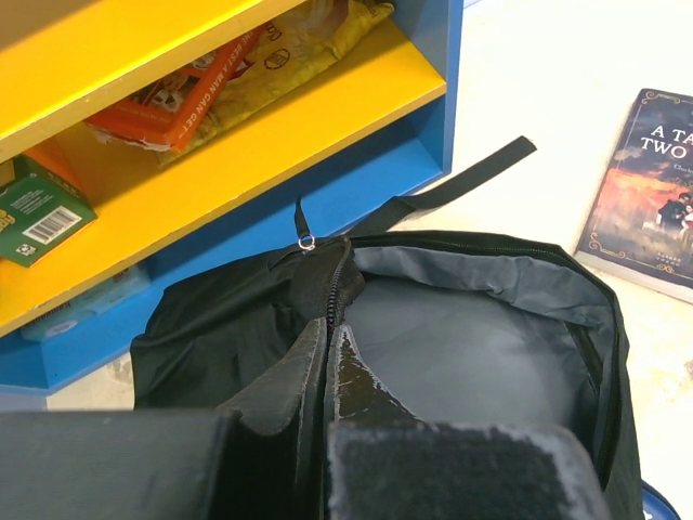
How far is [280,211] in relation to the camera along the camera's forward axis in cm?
48.3

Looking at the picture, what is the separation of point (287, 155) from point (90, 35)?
0.150m

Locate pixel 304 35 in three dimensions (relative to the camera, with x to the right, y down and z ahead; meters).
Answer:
(-0.043, -0.203, 0.373)

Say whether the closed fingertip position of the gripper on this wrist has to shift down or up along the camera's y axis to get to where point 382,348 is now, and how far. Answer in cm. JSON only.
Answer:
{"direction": "down", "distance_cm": 4.8}

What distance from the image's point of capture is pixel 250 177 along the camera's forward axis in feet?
1.124

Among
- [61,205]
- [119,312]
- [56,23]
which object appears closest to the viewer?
[56,23]

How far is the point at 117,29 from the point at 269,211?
0.267 m

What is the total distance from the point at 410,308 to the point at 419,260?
2.41 inches

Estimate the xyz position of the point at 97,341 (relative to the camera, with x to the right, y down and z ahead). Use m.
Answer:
(-0.282, 0.086, 0.461)

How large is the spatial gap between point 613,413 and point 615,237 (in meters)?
0.212

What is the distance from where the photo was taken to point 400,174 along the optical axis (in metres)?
0.473

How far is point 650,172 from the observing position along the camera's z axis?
413 mm

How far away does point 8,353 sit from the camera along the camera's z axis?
0.425 meters

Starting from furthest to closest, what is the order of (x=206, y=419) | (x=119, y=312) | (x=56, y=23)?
(x=119, y=312) → (x=56, y=23) → (x=206, y=419)

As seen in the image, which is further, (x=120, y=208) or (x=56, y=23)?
(x=120, y=208)

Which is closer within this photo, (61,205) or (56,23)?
(56,23)

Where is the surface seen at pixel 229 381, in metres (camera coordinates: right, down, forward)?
(-0.125, 0.119, 0.423)

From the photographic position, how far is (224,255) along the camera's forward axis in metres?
0.475

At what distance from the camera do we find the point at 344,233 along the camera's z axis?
465mm

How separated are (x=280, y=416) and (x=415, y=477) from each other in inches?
1.67

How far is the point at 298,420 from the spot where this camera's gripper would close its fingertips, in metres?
0.080

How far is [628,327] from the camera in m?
0.383

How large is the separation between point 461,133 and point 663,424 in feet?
1.135

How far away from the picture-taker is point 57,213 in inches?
12.83

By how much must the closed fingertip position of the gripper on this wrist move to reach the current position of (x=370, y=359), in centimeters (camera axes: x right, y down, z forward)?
(2.3, 5.7, 21.2)

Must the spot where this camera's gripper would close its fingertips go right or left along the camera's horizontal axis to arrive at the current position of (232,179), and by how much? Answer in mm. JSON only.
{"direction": "left", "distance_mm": 91}
